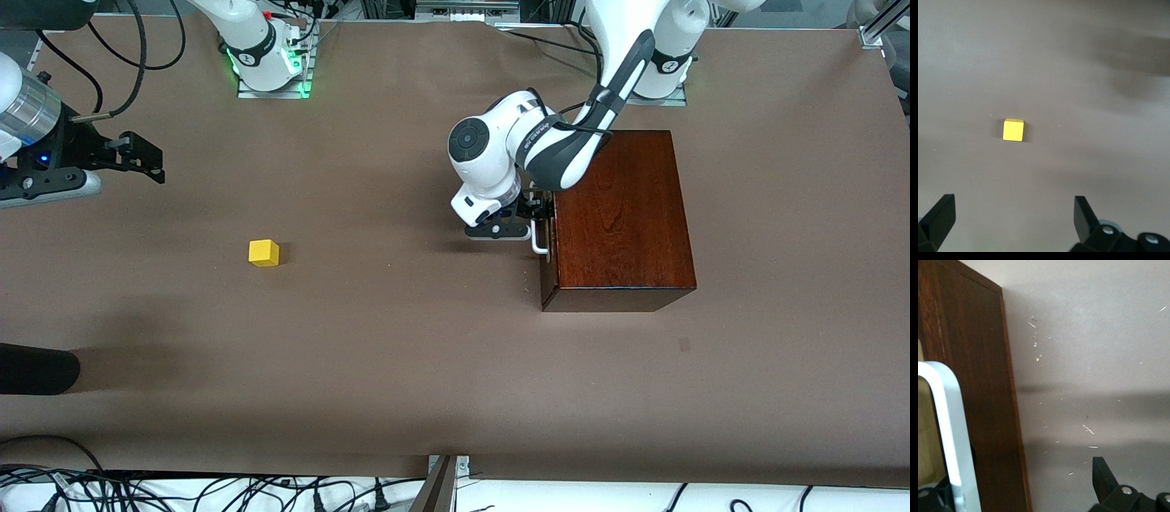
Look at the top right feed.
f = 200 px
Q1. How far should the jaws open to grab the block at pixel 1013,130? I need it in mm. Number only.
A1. 55

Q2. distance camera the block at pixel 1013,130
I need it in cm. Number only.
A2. 52.2

